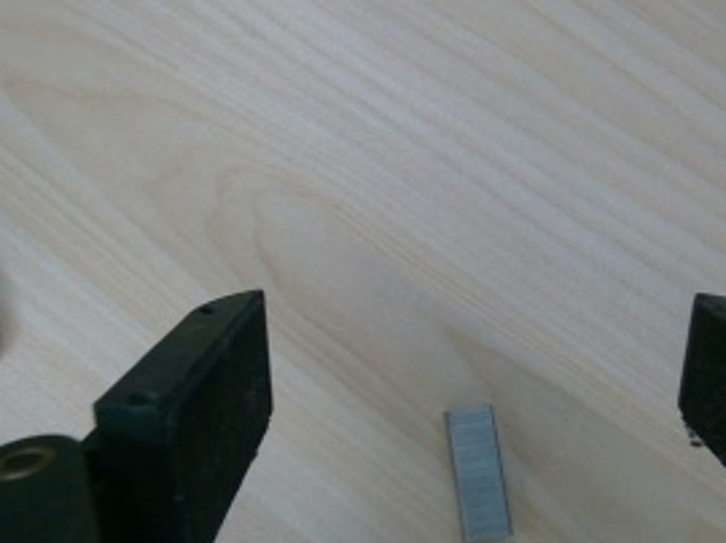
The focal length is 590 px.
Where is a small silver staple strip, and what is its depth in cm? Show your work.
Pixel: (474, 444)
Endpoints: (468, 409), (489, 540)
Apparent size = √((489 − 468)² + (540 − 409)²) = 133 px
Physical size ≈ 3.4 cm
Distance from the camera = focal length × physical size / apparent size = 590 × 3.4 / 133 = 15.1 cm
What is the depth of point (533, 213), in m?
0.18
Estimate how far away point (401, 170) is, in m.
0.18
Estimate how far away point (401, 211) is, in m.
0.18
